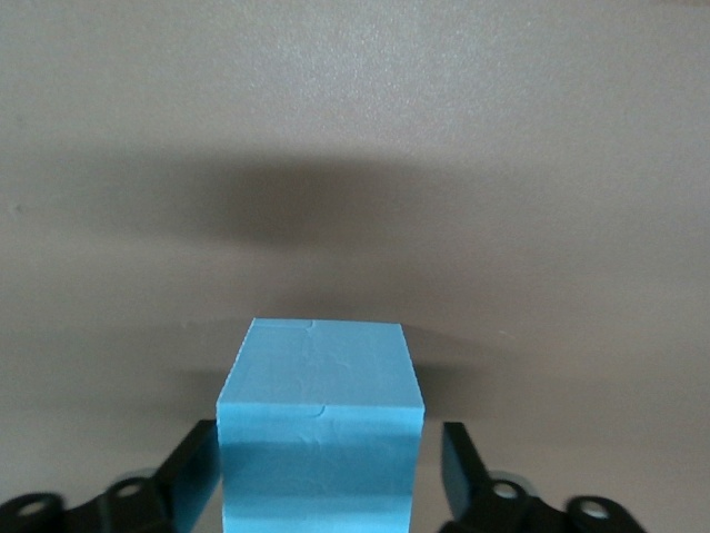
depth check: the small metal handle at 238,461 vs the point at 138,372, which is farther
No small metal handle visible.
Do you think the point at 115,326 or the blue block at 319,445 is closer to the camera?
The blue block at 319,445.
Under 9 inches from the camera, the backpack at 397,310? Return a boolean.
Not in frame.
